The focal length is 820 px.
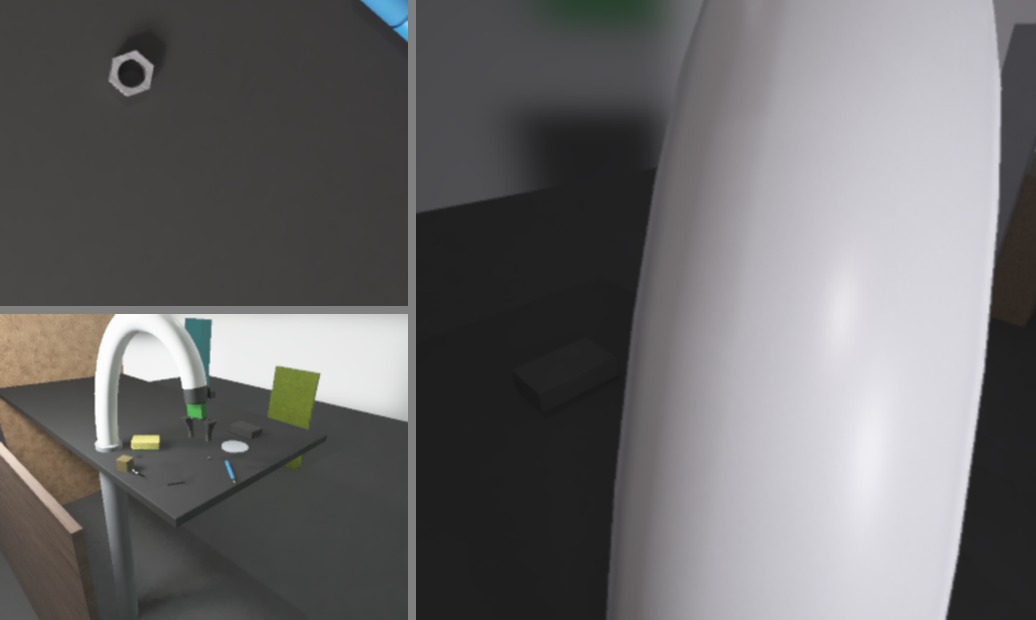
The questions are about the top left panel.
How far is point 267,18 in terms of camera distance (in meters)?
0.203

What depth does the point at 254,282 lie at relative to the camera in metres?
0.210

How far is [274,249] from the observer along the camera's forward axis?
0.211 meters

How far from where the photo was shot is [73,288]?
20.2cm

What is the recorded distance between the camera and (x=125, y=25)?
19.7 cm

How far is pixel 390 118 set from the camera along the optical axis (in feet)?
0.696

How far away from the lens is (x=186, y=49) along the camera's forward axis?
0.200 meters
